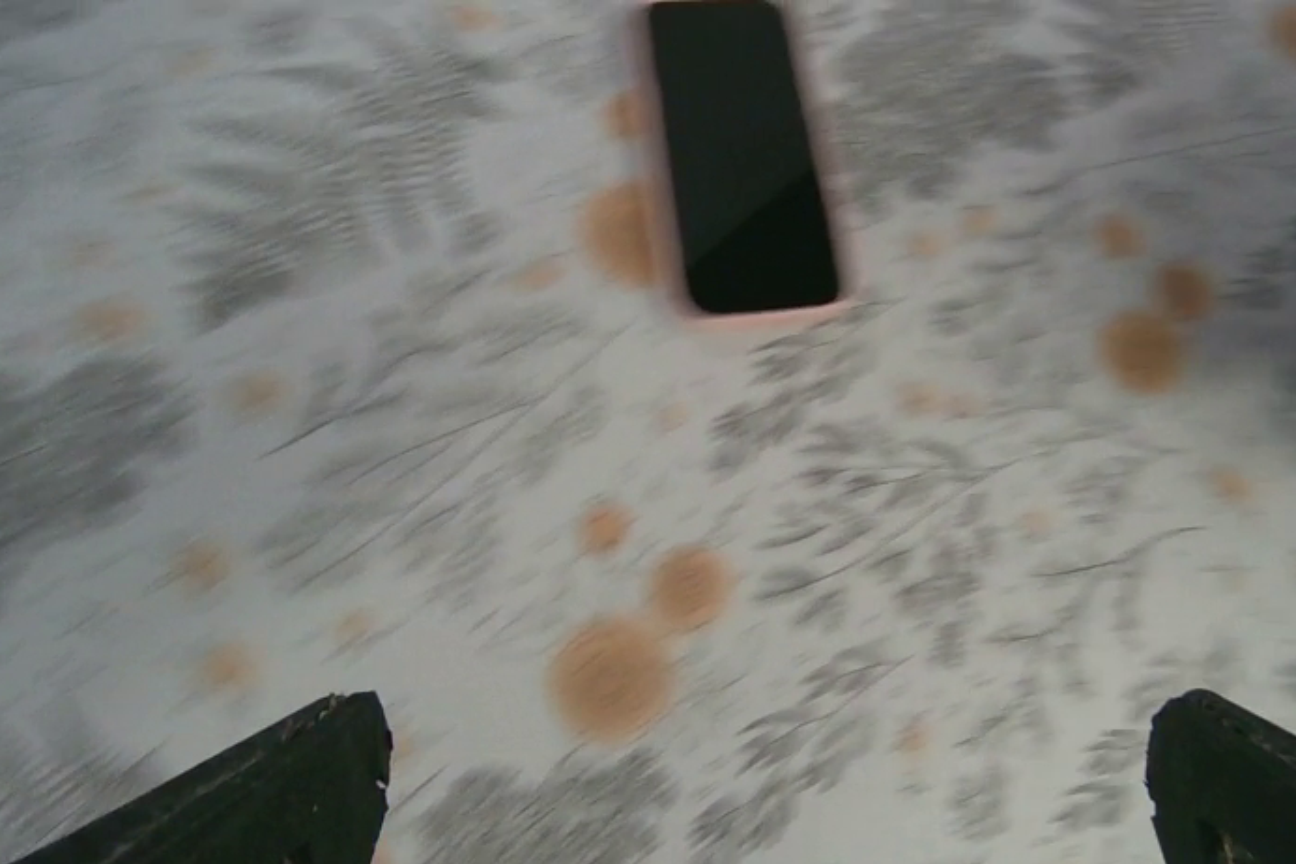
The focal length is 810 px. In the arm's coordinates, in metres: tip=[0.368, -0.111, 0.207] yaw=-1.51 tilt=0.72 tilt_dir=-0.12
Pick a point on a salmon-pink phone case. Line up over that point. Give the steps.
Salmon-pink phone case: at (661, 204)
Spot straight below the gripper: (683, 695)
Error right in the picture ≈ -0.011 m
Error up in the picture ≈ 0.192 m
Picture right, in the arm's axes = (cos(yaw), sin(yaw)) = (cos(-1.51), sin(-1.51)) = (0.061, -0.998)
Picture up, in the arm's axes = (-sin(yaw), cos(yaw)) = (0.998, 0.061)
Move = error right × picture right + error up × picture up = -0.011 × (0.061, -0.998) + 0.192 × (0.998, 0.061) = (0.191, 0.023) m
New position = tip + move = (0.368, -0.111) + (0.191, 0.023) = (0.559, -0.088) m
Distance to move = √(0.191² + 0.023²) = 0.192 m
Already lined up (within 0.02 m)? 0.192 ≥ 0.02, so no
